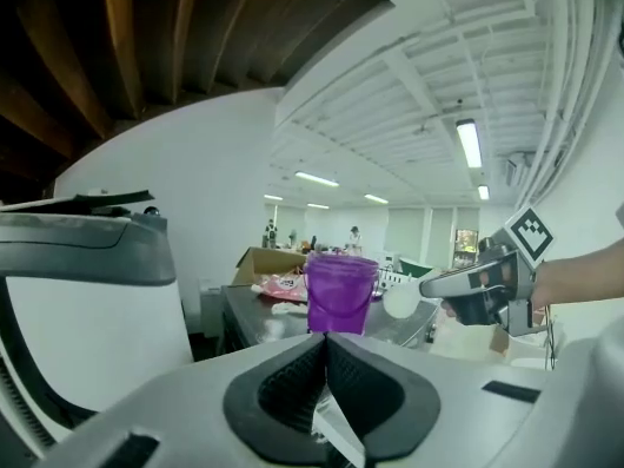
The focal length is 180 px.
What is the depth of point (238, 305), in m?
0.46
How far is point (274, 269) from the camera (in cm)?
126.5
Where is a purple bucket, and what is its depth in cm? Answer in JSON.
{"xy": [340, 282], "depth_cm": 32.5}
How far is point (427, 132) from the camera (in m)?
1.57
